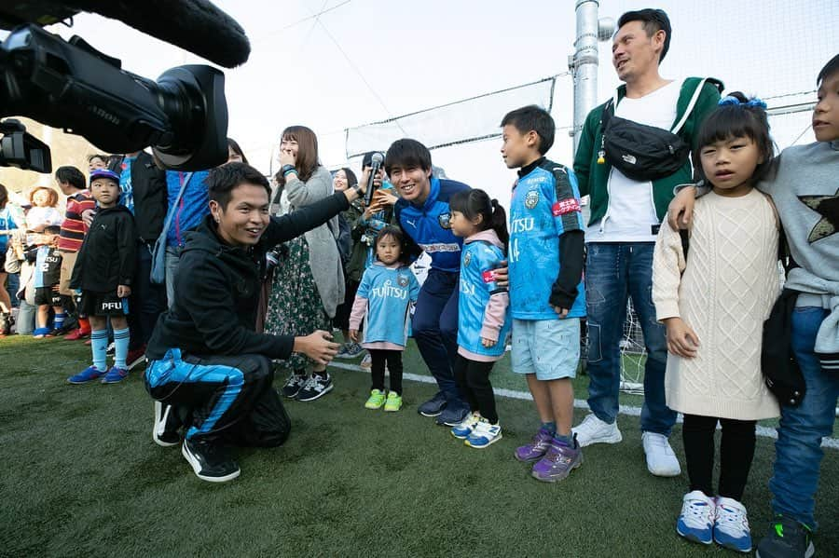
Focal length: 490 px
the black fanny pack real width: 1.0 feet
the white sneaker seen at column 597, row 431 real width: 0.3 feet
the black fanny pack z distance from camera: 5.5 feet
